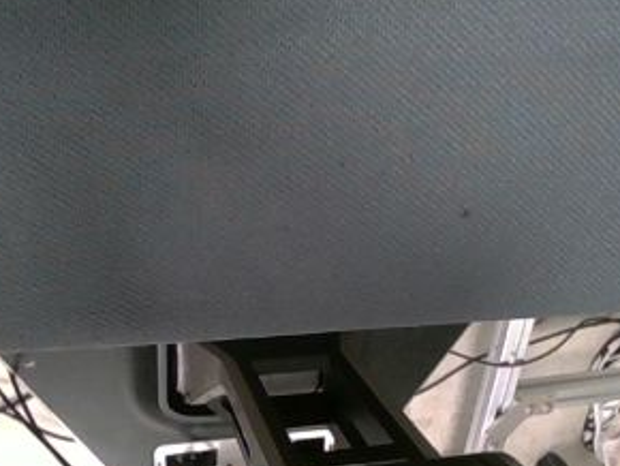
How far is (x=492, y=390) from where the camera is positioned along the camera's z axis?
1.28 meters

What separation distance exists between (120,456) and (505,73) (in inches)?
32.36

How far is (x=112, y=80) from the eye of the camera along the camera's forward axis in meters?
0.14

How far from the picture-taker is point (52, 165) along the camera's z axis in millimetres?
138

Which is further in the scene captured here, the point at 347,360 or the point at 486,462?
the point at 347,360

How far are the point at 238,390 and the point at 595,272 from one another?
20.19 inches

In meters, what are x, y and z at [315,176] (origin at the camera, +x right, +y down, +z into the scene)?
(0.001, -0.010, 0.151)

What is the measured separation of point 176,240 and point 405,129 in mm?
45

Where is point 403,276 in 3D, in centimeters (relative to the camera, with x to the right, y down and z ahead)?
(1.8, 0.9, 16.7)

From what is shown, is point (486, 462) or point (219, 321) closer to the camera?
point (219, 321)

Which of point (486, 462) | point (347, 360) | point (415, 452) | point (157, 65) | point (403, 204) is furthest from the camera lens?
point (347, 360)

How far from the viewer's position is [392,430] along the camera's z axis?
22.83 inches

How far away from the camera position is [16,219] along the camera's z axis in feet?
0.46

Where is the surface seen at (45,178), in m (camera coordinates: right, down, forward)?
(-0.044, -0.009, 0.139)

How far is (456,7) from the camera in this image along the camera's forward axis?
5.65 inches

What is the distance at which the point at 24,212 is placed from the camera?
0.14 metres

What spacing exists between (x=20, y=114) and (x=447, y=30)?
0.234 feet

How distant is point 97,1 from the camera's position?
0.422 feet

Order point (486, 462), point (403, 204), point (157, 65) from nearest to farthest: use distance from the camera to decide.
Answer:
point (157, 65) < point (403, 204) < point (486, 462)

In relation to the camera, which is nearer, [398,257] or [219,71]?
[219,71]

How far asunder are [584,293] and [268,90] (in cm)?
8.6

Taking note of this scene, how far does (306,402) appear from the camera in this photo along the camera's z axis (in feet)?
2.45

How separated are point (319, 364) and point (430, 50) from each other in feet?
2.02
